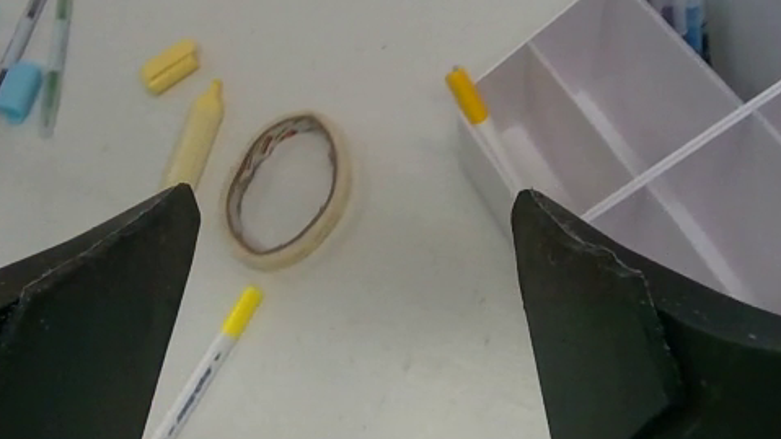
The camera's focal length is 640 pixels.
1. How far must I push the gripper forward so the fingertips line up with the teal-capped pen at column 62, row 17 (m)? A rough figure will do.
0.31
